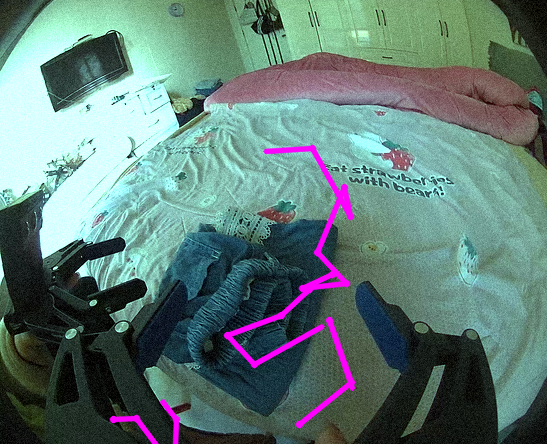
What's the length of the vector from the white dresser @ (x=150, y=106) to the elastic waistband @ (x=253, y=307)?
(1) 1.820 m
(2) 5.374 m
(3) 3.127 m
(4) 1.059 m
(1) 1.820 m
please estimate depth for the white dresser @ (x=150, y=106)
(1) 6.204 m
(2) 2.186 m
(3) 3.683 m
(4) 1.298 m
(4) 1.298 m
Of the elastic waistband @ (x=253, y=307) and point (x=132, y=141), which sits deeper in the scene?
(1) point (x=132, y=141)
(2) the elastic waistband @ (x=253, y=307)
(1) point (x=132, y=141)
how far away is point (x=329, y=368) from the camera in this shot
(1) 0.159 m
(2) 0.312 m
(1) 0.159 m
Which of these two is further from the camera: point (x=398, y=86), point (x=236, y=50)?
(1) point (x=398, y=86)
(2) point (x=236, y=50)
(2) point (x=236, y=50)
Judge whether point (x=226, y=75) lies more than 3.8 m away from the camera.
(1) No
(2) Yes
(1) No
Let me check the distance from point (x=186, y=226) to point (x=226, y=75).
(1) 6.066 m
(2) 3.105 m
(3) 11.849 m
(2) 3.105 m
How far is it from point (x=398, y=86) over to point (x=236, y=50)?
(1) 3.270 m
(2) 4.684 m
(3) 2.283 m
(1) 3.270 m
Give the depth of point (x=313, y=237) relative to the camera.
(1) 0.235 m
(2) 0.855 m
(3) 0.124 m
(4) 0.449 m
(1) 0.235 m
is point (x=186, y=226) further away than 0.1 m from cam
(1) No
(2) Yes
(2) Yes
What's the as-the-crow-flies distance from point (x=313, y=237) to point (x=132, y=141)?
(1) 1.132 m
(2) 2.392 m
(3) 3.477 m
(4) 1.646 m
(4) 1.646 m
